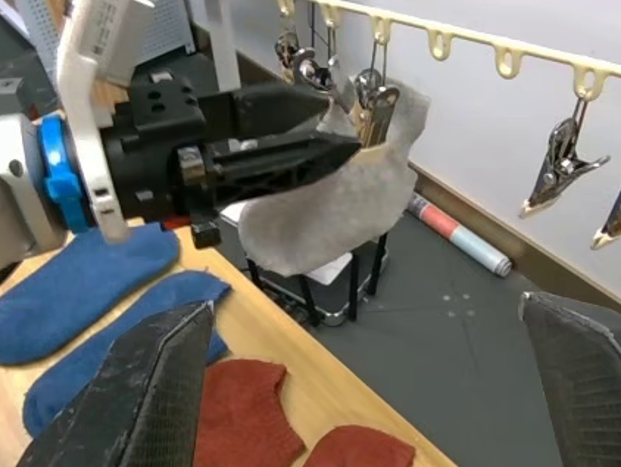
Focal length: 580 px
(1) What distance separates the spot at pixel (106, 198) from the spot at pixel (353, 441) in meters?
Solution: It comes to 0.242 m.
(2) Of the spot at pixel (353, 441) and the spot at pixel (106, 198), which has the smaller depth?
Solution: The spot at pixel (106, 198) is in front.
(3) Tell me the distance from the camera to the spot at pixel (66, 111). Use meters.
Solution: About 0.232 m.
(4) If you measured straight from the spot at pixel (106, 186) to the spot at pixel (13, 391) with a ruler, what would you get in meters?
Solution: About 0.276 m, straight-line.
(5) In the actual world, the spot at pixel (66, 111) is how far from the spot at pixel (93, 427) in meters?
Solution: My estimate is 0.195 m.
(6) How far from the camera would you say the spot at pixel (106, 186) is in meters?
Solution: 0.239 m.
(7) From the camera's point of view, is the spot at pixel (93, 427) or the spot at pixel (13, 391) farther away?
Solution: Looks like the spot at pixel (13, 391).
